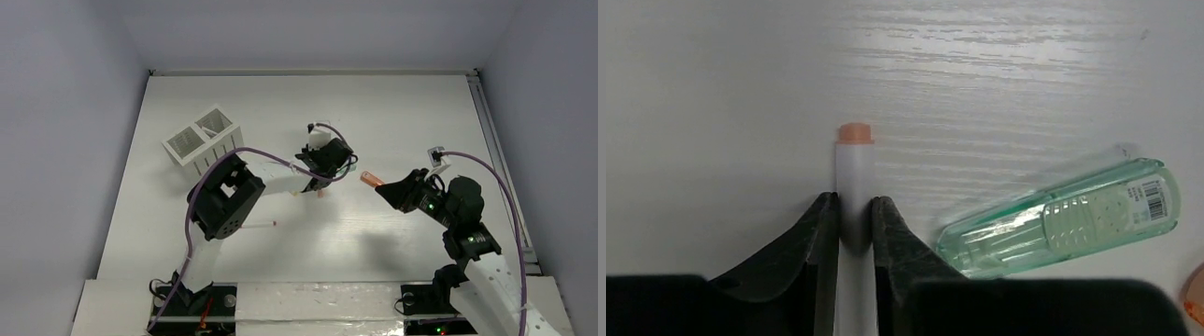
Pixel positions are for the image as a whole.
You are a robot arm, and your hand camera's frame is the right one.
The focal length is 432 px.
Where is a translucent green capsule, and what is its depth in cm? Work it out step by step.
Position in the image: (1062, 216)
Edges: (1048, 188), (1068, 260)
Size in the image = sqrt((1068 - 1048)**2 + (260 - 188)**2) = 75 px
Physical size ~ 2.5 cm
Distance from the camera = focal length * physical size / size in the image = 432 * 2.5 / 75 = 14.4 cm
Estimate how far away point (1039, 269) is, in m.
0.155
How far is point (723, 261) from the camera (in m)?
0.149
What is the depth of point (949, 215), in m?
0.151
